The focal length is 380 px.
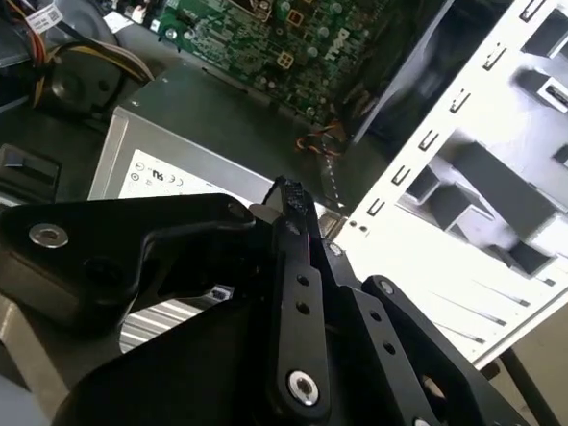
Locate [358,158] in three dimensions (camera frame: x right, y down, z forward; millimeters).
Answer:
(48, -35, 248)

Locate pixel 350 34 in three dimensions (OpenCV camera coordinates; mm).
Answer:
(54, -145, 310)

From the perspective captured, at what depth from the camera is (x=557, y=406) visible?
2.00m

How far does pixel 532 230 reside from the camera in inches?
10.09

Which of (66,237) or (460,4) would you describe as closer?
(66,237)

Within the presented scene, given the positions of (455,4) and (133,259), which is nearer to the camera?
(133,259)

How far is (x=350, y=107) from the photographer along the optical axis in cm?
24.9

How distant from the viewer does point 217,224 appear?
0.327 ft

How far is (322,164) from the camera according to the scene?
0.28m

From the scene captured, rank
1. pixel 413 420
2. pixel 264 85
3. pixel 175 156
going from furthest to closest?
pixel 264 85, pixel 175 156, pixel 413 420

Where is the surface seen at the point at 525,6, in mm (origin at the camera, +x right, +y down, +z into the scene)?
(101, -86, 160)

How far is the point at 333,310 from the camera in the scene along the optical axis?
0.10 meters

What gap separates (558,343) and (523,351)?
15.8 centimetres

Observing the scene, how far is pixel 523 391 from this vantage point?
1.43 metres

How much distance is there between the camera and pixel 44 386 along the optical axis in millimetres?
61

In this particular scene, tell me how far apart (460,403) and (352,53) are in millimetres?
293

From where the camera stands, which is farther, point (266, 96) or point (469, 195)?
point (469, 195)

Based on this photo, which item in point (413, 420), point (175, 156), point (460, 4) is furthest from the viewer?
point (175, 156)

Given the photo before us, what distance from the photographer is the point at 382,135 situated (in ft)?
0.69

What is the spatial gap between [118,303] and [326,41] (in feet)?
0.98

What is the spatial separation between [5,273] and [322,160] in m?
0.24

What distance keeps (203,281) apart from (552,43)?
0.33 m

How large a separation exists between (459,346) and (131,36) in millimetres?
544
